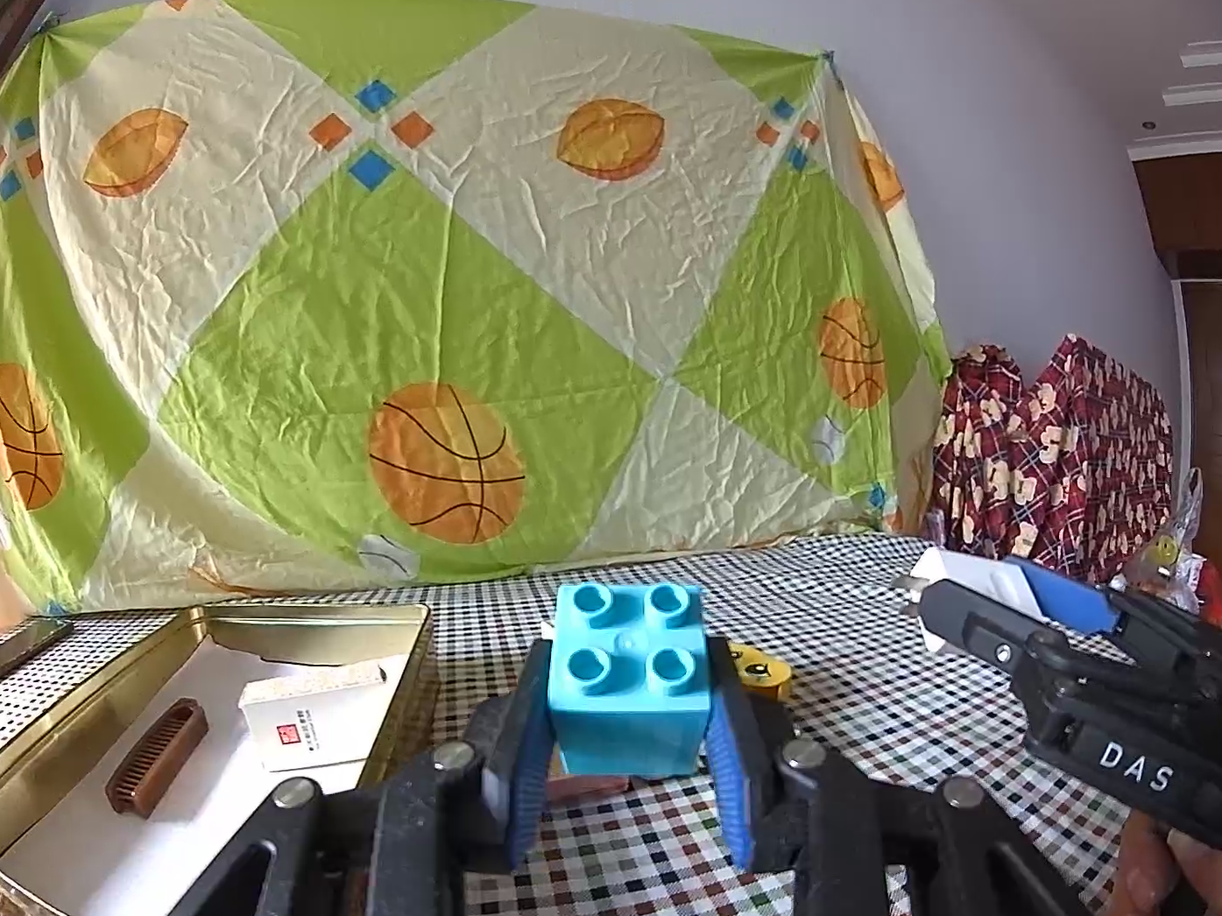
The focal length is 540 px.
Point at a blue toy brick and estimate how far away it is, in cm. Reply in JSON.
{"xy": [626, 684], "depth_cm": 9.8}
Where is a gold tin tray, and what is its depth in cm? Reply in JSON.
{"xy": [310, 632], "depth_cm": 32.0}
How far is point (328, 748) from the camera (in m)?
0.22
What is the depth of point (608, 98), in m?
0.50
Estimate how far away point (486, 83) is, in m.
0.43
